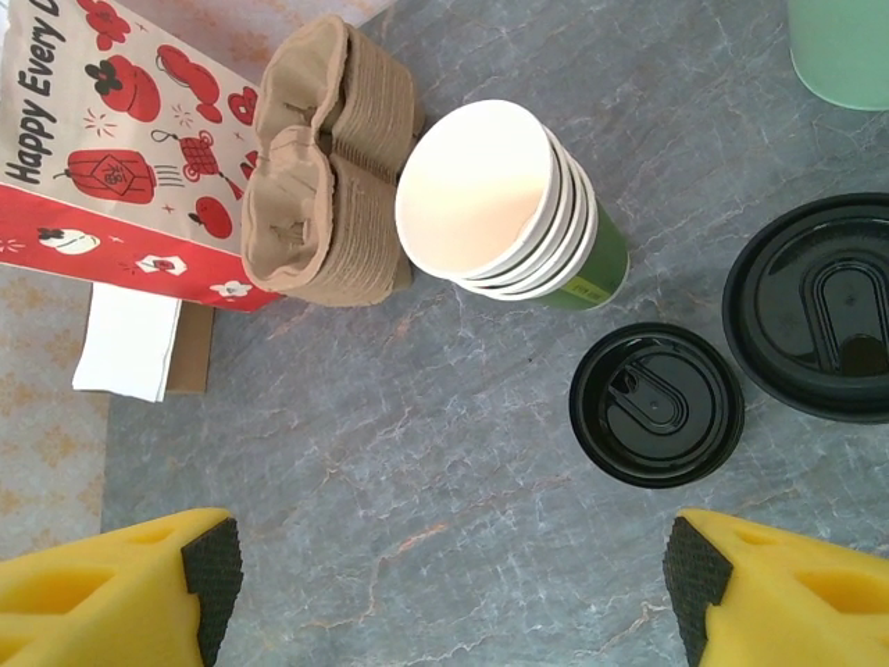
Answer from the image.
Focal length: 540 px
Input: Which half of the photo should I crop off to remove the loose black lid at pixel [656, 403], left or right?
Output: right
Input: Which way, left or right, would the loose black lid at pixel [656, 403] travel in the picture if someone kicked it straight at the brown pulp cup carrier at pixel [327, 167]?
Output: left
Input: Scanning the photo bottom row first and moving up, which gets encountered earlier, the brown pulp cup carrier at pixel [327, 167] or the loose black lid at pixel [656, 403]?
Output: the loose black lid
